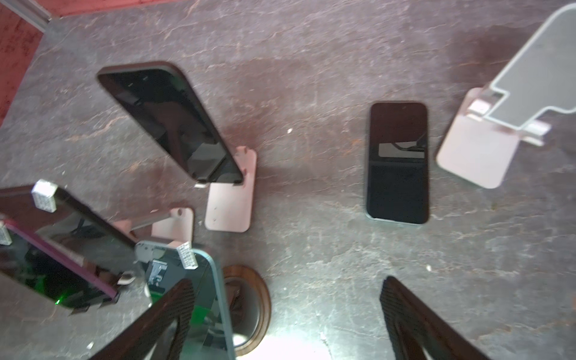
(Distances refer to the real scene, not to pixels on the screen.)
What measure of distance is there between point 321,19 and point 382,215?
0.310 m

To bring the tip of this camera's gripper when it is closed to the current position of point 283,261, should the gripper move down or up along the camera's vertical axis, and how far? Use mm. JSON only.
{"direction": "down", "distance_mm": 53}

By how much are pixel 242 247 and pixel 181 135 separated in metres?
0.156

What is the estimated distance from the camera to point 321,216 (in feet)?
0.856

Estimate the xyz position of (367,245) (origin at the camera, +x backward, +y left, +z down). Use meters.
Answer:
(-0.242, -0.099, 0.079)

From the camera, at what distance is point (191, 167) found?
0.773 ft

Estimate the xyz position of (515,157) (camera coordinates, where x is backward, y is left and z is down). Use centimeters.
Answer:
(-23.3, -26.6, -1.8)

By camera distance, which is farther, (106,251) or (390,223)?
(390,223)

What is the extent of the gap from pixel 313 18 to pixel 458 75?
9.15 inches

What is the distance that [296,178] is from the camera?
280mm

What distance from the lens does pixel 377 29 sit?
31.3cm

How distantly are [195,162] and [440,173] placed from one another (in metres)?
0.289

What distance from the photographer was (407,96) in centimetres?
27.7

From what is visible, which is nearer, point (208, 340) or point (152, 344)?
point (152, 344)

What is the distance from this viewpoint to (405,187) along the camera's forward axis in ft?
0.796

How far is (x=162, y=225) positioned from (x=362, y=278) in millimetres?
280

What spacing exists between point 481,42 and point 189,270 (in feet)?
1.406

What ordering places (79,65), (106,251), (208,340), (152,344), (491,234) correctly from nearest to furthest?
(152,344), (208,340), (106,251), (491,234), (79,65)

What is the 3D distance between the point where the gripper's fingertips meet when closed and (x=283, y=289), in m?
0.176

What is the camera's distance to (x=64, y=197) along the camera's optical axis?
0.145 meters

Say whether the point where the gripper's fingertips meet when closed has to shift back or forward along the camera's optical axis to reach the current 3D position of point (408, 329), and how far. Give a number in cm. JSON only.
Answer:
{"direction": "back", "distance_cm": 2.0}

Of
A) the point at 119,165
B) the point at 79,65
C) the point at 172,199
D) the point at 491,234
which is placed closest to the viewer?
the point at 491,234

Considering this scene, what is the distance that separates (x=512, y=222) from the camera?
21.9cm

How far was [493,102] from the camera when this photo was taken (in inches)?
8.16

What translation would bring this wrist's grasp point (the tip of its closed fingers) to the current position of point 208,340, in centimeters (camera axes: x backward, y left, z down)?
(-7.5, 6.2, 7.9)

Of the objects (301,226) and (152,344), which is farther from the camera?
(301,226)

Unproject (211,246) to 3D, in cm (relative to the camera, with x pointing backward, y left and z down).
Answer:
(-28.2, 10.2, 9.4)
